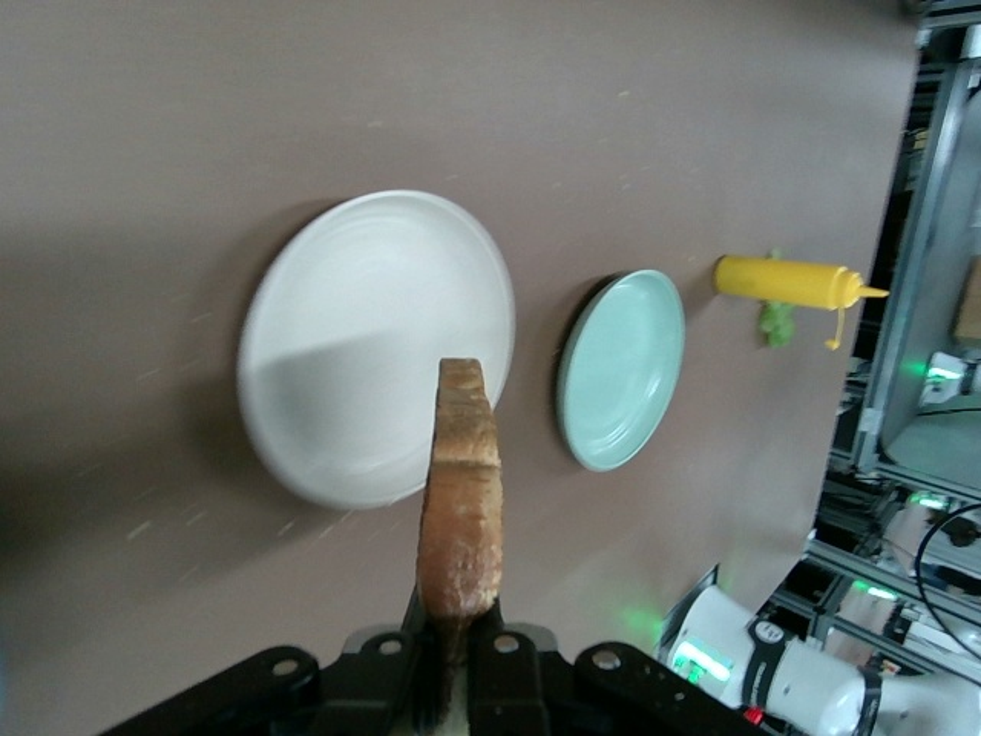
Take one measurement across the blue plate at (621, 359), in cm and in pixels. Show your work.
True size ~ 20.2 cm
Edge pixels: (587, 466), (652, 270)
Size in pixels = sqrt((652 - 587)**2 + (466 - 270)**2) = 206 px
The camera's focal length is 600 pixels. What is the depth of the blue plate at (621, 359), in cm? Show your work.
Distance = focal length * true size / size in pixels = 600 * 20.2 / 206 = 58.8 cm
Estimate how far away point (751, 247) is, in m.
0.794
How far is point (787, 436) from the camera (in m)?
1.137
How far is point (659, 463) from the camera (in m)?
0.752
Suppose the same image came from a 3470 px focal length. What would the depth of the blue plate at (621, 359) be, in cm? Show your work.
Distance = focal length * true size / size in pixels = 3470 * 20.2 / 206 = 340.3 cm
